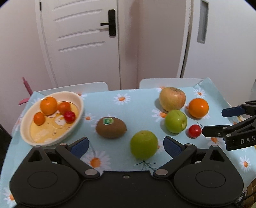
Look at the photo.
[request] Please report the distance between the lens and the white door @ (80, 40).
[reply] Close to 94.9 centimeters.
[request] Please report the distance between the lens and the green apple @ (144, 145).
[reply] Close to 19.3 centimeters.
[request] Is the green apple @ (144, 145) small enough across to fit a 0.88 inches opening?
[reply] no
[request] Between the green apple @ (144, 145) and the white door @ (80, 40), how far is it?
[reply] It's about 116.4 centimeters.
